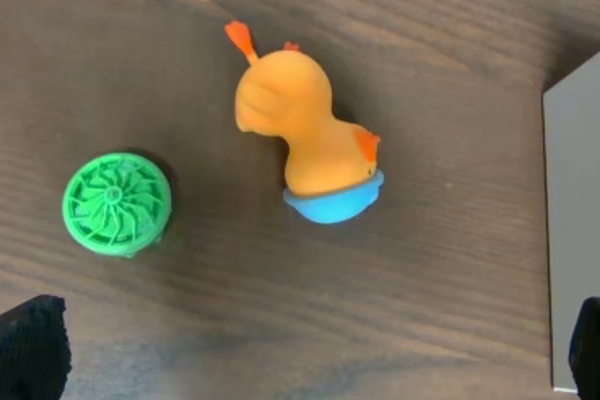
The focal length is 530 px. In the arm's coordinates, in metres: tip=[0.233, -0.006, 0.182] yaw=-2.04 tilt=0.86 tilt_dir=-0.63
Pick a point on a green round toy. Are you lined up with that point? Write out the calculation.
Green round toy: pixel (119, 192)
Spot straight below the gripper: (237, 342)
Error right in the picture: about -0.064 m
Error up in the picture: about 0.067 m
Picture right, in the arm's axes = (cos(yaw), sin(yaw)) = (cos(-2.04), sin(-2.04)) = (-0.452, -0.892)
Picture up, in the arm's axes = (-sin(yaw), cos(yaw)) = (0.892, -0.452)
Move = error right * picture right + error up * picture up = -0.064 * (-0.452, -0.892) + 0.067 * (0.892, -0.452) = (0.089, 0.027) m
New position = tip + move = (0.233, -0.006) + (0.089, 0.027) = (0.322, 0.021) m
Distance to move = sqrt(0.089^2 + 0.027^2) = 0.093 m
Lined up (within 0.02 m)? 0.093 >= 0.02, so no
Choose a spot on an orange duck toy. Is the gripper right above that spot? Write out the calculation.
Orange duck toy: pixel (332, 176)
Spot straight below the gripper: (237, 342)
Error right in the picture: about 0.039 m
Error up in the picture: about 0.077 m
Picture right, in the arm's axes = (cos(yaw), sin(yaw)) = (cos(-2.04), sin(-2.04)) = (-0.452, -0.892)
Picture up, in the arm's axes = (-sin(yaw), cos(yaw)) = (0.892, -0.452)
Move = error right * picture right + error up * picture up = 0.039 * (-0.452, -0.892) + 0.077 * (0.892, -0.452) = (0.051, -0.070) m
New position = tip + move = (0.233, -0.006) + (0.051, -0.070) = (0.284, -0.076) m
Distance to move = sqrt(0.051^2 + (-0.070)^2) = 0.087 m
Lined up (within 0.02 m)? 0.087 >= 0.02, so no
